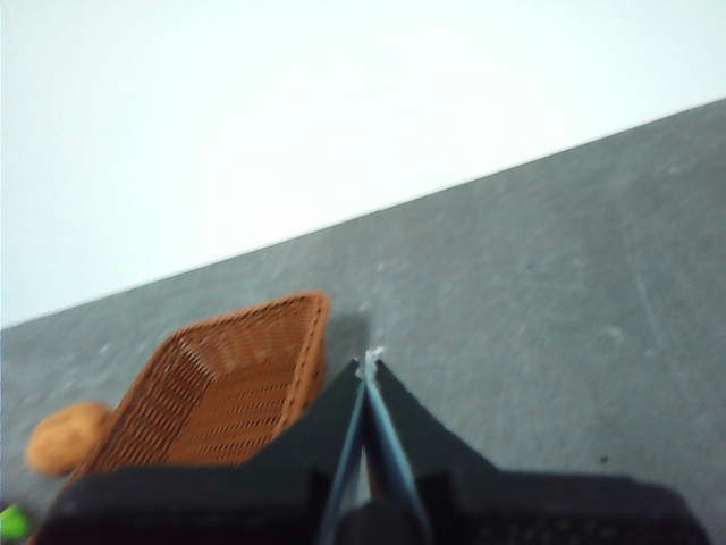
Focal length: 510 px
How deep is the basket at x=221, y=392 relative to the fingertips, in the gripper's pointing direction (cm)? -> 32.8
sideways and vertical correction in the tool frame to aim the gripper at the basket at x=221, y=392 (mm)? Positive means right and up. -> -152, -232
